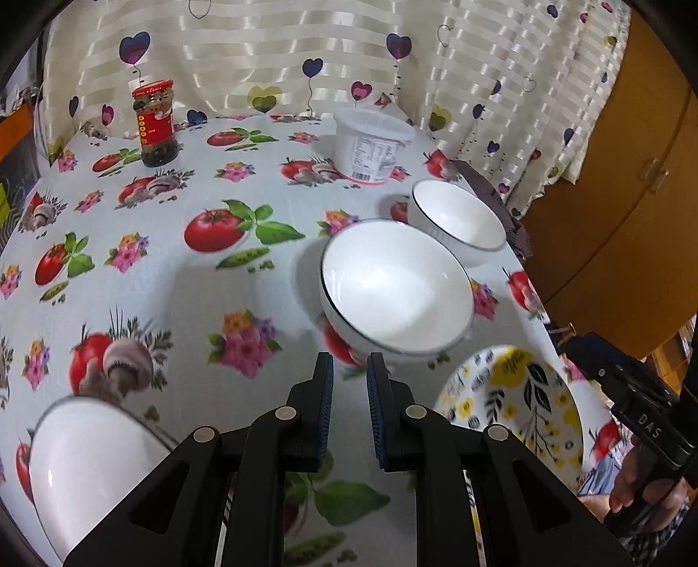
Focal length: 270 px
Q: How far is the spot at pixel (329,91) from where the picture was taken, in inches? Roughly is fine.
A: I'd say 18 inches.
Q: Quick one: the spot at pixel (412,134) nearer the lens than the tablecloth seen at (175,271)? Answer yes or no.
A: no
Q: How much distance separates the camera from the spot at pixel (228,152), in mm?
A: Maybe 357 millimeters.
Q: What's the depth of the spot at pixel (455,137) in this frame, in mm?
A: It's about 587 millimeters away.
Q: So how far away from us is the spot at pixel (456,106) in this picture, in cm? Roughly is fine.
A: Depth: 50 centimeters.
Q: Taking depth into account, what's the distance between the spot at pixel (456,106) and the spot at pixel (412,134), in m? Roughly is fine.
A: Just about 0.36 meters.
